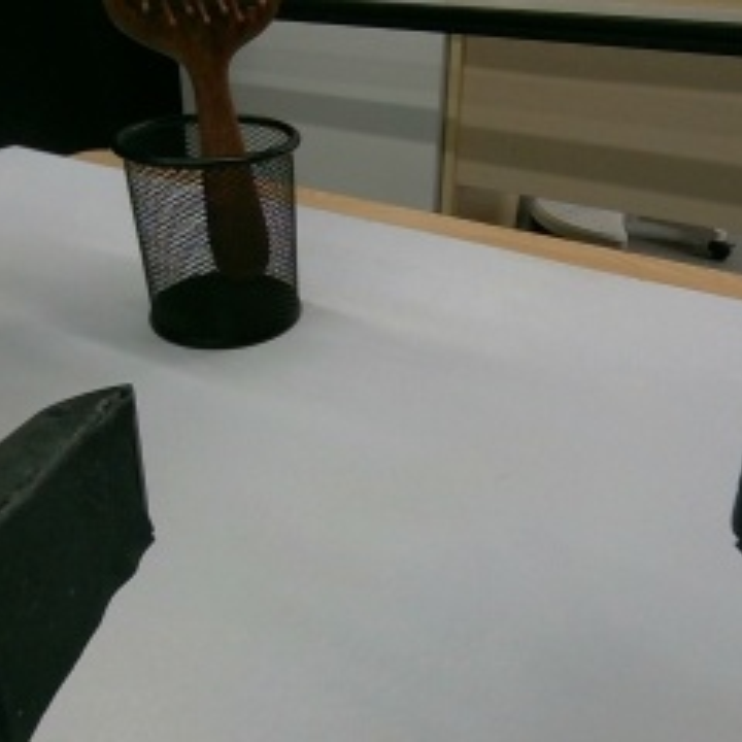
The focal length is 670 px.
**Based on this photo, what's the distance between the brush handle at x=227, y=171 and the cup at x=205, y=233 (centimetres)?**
Straight line: 3.1 cm.

